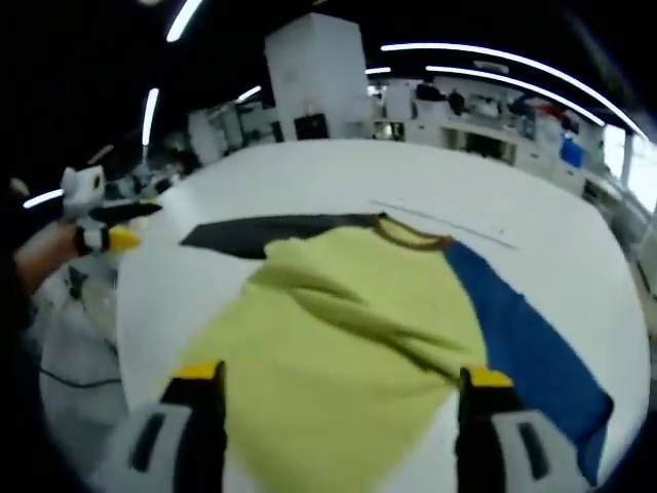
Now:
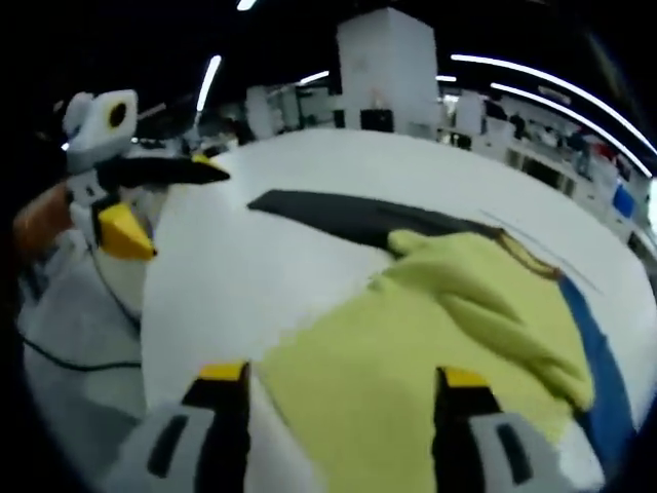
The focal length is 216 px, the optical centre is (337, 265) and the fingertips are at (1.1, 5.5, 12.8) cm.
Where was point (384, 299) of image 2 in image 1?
[249, 299]
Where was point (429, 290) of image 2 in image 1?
[282, 287]
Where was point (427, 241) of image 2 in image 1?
[288, 244]
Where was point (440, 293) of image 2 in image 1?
[290, 288]
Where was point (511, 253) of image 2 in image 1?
[386, 235]
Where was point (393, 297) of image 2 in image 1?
[255, 297]
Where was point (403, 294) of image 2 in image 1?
[262, 294]
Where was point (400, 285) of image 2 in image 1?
[260, 287]
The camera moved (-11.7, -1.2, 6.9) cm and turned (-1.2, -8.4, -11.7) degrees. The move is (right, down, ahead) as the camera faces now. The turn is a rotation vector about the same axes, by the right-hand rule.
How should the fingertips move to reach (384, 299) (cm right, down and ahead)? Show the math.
Match in image 1: (249, 299)
Lens distortion: too large to triangulate
Estimated depth ≈ 18.7 cm
Right of the camera = (x - centre x) · depth / focal length = (384 - 337) · 18.7 / 216 = 4.1 cm
Down from the camera = (y - centre y) · depth / focal length = (299 - 265) · 18.7 / 216 = 2.9 cm
From the fingertips = (right, down, depth) - fingertips = (4.1, 2.9, 18.7) - (1.1, 5.5, 12.8) = (3.0, -2.6, 5.9) cm
Between the fingers? no
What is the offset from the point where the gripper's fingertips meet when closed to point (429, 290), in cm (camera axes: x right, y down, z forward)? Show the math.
Match in image 1: (282, 287)
Lens distortion: too large to triangulate
Estimated depth ≈ 18.4 cm
Right of the camera ≈ 8.4 cm
Down from the camera ≈ 2.2 cm
From the fingertips = (right, down, depth) - fingertips = (8.4, 2.2, 18.4) - (1.1, 5.5, 12.8) = (7.3, -3.3, 5.6) cm
Between the fingers? no
